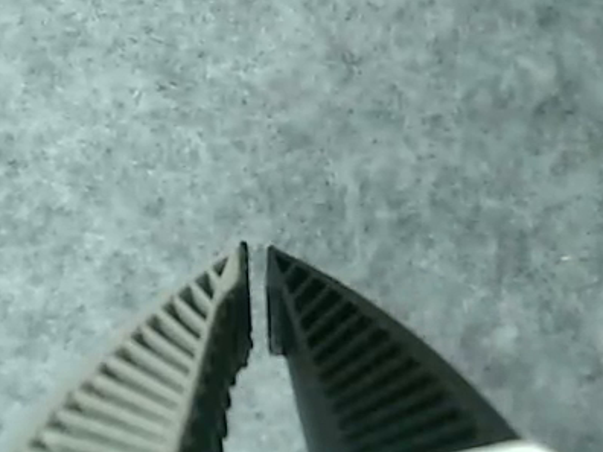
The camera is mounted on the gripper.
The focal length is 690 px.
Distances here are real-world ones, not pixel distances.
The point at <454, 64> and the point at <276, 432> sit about 86 mm from each other.
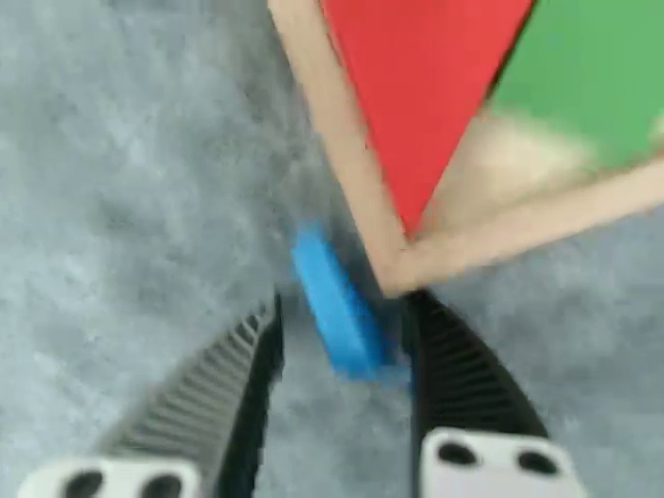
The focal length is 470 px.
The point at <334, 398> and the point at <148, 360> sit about 54 mm from each other.
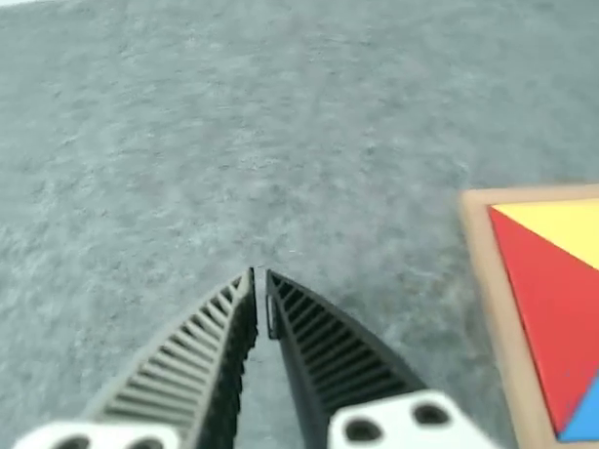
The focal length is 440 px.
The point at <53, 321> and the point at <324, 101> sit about 191 mm from each other.
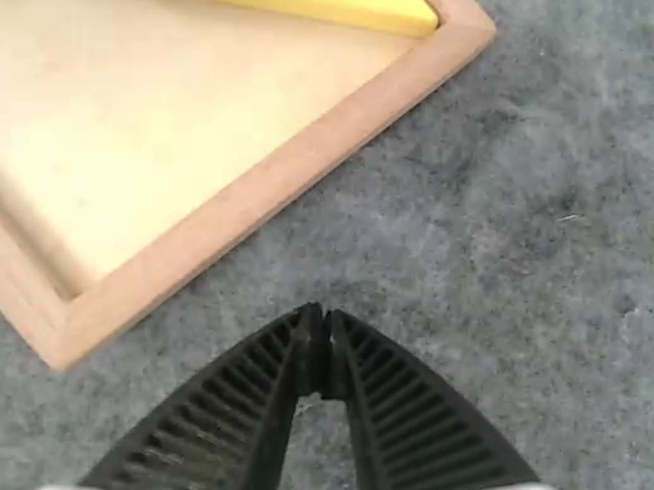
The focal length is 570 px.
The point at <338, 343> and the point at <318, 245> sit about 31 mm from each other.
